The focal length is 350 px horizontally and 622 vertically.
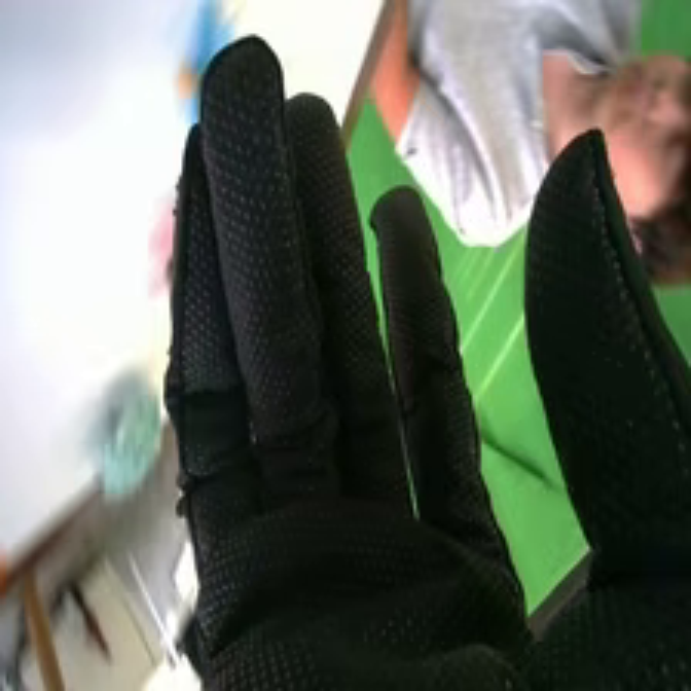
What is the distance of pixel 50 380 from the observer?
191 millimetres

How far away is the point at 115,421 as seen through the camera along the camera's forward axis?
8.88 inches

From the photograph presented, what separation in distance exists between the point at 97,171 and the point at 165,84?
3.7cm

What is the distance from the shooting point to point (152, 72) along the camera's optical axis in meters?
0.154

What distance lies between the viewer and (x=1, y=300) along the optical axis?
0.150m

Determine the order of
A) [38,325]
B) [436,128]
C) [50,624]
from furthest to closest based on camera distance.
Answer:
[50,624] → [436,128] → [38,325]

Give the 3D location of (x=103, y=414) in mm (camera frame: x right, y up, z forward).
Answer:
(-167, -28, 235)

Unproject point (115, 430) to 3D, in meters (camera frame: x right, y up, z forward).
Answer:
(-0.151, -0.032, 0.224)

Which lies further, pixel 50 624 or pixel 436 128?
pixel 50 624

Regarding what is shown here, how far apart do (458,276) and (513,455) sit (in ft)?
1.380

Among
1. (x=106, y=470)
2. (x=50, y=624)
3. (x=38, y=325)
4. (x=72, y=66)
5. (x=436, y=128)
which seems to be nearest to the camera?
(x=72, y=66)

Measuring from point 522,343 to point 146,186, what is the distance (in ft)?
4.117

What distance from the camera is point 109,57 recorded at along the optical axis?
0.138 m

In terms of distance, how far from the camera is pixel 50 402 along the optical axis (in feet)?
0.648

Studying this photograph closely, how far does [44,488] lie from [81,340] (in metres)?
0.076

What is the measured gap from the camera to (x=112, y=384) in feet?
0.751

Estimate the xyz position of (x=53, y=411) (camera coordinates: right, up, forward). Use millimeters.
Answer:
(-172, -23, 201)

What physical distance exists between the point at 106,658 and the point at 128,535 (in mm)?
447

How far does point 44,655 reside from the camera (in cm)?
84.0

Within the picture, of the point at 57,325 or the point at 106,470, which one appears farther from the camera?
the point at 106,470

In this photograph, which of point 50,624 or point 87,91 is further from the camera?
point 50,624

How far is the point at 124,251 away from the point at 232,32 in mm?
89

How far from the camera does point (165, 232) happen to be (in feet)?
0.675
